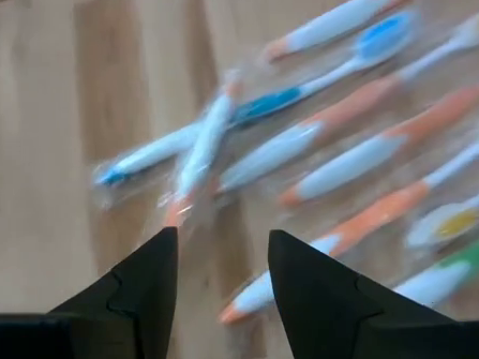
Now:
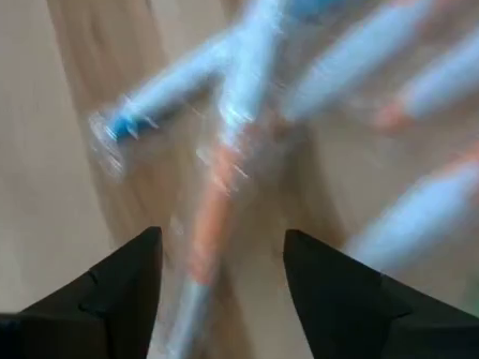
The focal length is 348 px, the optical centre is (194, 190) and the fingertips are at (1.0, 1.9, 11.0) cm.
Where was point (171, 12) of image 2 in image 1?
[160, 105]
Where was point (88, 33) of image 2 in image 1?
[102, 110]
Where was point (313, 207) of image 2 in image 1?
[235, 252]
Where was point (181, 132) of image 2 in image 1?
[150, 190]
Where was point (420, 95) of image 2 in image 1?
[311, 184]
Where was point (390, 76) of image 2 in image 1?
[292, 171]
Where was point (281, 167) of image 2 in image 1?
[214, 220]
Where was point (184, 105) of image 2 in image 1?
[157, 169]
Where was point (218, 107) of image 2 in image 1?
[179, 171]
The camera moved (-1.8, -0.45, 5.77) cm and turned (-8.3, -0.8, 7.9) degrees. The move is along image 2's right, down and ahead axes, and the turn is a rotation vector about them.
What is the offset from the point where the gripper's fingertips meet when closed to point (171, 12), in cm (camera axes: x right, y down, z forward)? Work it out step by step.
Same point in image 1: (160, 105)
Lens distortion: small
Corrected for the turn = (160, 105) rotated by (8.3, 0.8, -7.9) degrees = (148, 55)
Parallax in y = 55 − 12 = 43 px
Pixels from centre = 55 − 190 = -135 px
Depth = (focal length × move down − pixels from centre × move ahead) ÷ parallax = (348 × (-0.45) − (-135) × 5.77) ÷ 43 = (-156.6 − (-778.95)) ÷ 43 = 622.35 ÷ 43 = 14.5 cm
Right of the camera = (x − centre x) × depth ÷ focal length = (171 − 194) × 14.5 ÷ 348 = -1.0 cm
Down from the camera = (y − centre y) × depth ÷ focal length = (12 − 190) × 14.5 ÷ 348 = -7.4 cm
Offset = (right, down, depth) − fingertips = (-1.0, -7.4, 14.5) − (1.0, 1.9, 11.0) = (-2.0, -9.3, 3.5) cm
Between the fingers? no
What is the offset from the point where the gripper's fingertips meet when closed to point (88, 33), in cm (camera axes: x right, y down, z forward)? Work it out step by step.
Same point in image 1: (102, 110)
Lens distortion: small
Corrected for the turn = (102, 110) rotated by (8.3, 0.8, -7.9) degrees = (89, 69)
Parallax in y = 69 − 33 = 36 px
Pixels from centre = 69 − 190 = -121 px
Depth = (focal length × move down − pixels from centre × move ahead) ÷ parallax = (348 × (-0.45) − (-121) × 5.77) ÷ 36 = (-156.6 − (-698.17)) ÷ 36 = 541.57 ÷ 36 = 15.0 cm
Right of the camera = (x − centre x) × depth ÷ focal length = (88 − 194) × 15.0 ÷ 348 = -4.6 cm
Down from the camera = (y − centre y) × depth ÷ focal length = (33 − 190) × 15.0 ÷ 348 = -6.8 cm
Offset = (right, down, depth) − fingertips = (-4.6, -6.8, 15.0) − (1.0, 1.9, 11.0) = (-5.6, -8.7, 4.0) cm
Between the fingers? no
